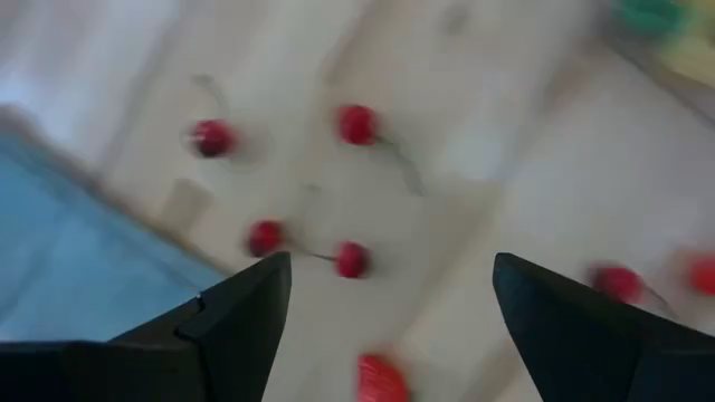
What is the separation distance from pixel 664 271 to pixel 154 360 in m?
0.255

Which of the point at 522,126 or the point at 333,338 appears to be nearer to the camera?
the point at 522,126

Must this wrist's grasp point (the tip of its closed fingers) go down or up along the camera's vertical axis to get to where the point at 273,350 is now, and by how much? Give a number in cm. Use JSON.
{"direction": "down", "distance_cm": 1.8}

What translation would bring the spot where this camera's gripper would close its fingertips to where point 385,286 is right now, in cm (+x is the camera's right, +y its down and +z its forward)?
(0.5, 3.1, 11.1)

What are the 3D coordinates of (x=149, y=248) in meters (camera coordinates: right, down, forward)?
(-0.131, 0.027, 0.223)

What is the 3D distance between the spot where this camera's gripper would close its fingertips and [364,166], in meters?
0.112

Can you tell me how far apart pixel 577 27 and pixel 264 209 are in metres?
0.204

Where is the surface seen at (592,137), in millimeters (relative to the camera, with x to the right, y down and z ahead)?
(129, -37, 200)

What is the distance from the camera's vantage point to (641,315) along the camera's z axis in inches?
2.66

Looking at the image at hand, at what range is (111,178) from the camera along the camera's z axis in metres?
0.230

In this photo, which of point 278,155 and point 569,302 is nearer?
point 569,302

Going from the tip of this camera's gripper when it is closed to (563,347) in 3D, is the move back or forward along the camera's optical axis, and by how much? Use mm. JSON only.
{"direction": "back", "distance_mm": 34}

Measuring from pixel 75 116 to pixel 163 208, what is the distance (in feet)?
0.265

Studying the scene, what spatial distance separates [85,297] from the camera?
23.1 cm

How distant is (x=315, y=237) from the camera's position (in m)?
0.221

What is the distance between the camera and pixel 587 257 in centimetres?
20.7

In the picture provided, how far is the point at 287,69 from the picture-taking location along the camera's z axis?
0.211 m

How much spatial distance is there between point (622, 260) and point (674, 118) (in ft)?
0.269

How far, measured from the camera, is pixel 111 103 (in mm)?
224

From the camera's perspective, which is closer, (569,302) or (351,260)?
(569,302)

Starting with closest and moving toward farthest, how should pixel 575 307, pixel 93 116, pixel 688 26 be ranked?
pixel 575 307
pixel 688 26
pixel 93 116

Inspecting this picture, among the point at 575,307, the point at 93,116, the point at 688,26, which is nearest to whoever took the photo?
the point at 575,307

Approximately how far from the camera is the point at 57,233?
0.744ft

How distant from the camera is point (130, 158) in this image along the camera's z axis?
0.227 meters

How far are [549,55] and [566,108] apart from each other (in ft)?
0.102

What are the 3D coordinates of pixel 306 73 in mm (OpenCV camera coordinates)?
(-31, -77, 211)

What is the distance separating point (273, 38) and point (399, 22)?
73 mm
